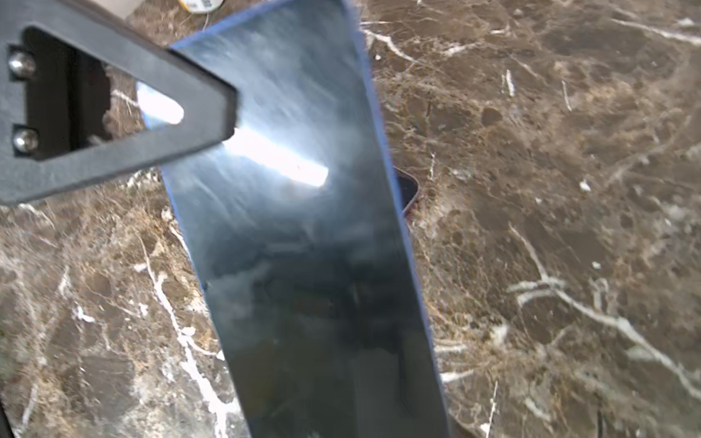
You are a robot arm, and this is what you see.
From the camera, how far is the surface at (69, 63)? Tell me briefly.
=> Estimated at 0.127 metres.
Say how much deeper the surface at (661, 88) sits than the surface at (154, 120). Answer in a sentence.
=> My estimate is 0.250 metres.
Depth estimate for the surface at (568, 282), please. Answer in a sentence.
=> It's about 0.322 metres away.
